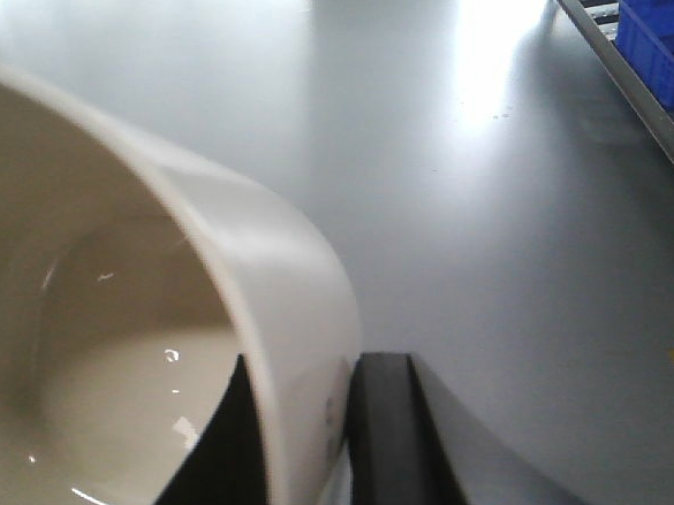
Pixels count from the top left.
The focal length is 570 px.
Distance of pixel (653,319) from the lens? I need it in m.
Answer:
1.307 metres.
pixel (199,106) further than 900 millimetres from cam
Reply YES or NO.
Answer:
YES.
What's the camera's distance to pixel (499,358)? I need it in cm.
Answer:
125.1 centimetres.
